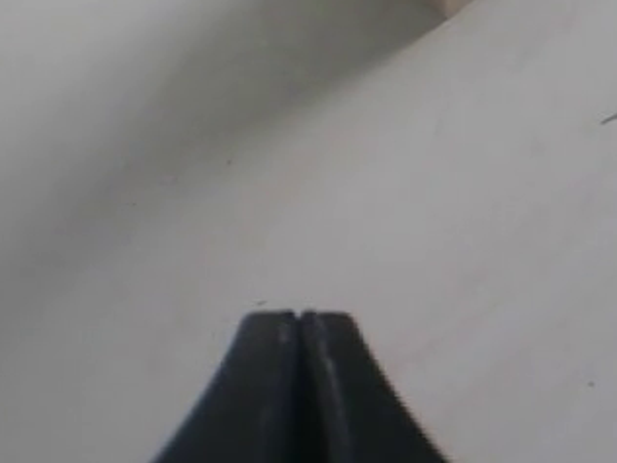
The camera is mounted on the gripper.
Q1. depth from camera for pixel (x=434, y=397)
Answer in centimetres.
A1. 38.1 cm

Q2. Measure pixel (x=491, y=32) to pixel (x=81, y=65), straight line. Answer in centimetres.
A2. 18.3 cm

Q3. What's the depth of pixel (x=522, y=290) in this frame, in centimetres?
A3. 38.4 cm

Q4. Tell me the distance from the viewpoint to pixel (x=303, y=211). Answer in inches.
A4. 15.8 in

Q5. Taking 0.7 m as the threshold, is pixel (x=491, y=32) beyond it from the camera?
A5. no

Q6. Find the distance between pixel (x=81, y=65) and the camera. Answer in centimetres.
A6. 42.8 cm

